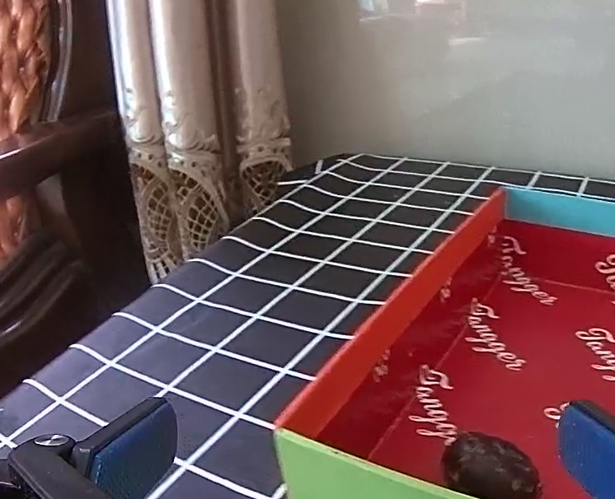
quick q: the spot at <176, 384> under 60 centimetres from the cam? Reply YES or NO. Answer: YES
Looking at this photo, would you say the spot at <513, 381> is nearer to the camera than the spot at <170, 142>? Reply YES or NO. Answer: YES
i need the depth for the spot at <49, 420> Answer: Roughly 27.9 centimetres
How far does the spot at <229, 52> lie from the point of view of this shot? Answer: Roughly 59.5 centimetres
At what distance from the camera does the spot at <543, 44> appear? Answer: Roughly 52.4 centimetres
